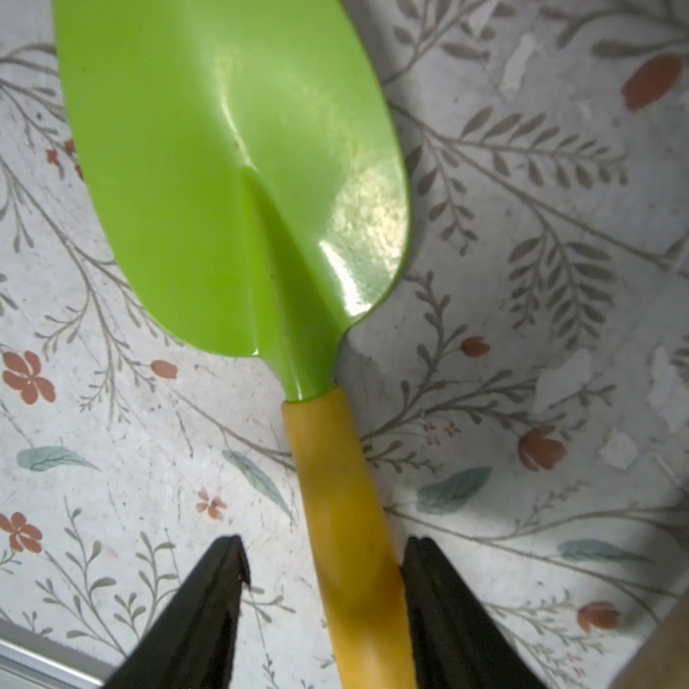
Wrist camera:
wrist cam up-down from the gripper axis to the green-bladed shovel at pixel column 234, row 178 - 78 mm up
sideways offset of the green-bladed shovel at pixel column 234, row 178 from fingertips - 23 mm left
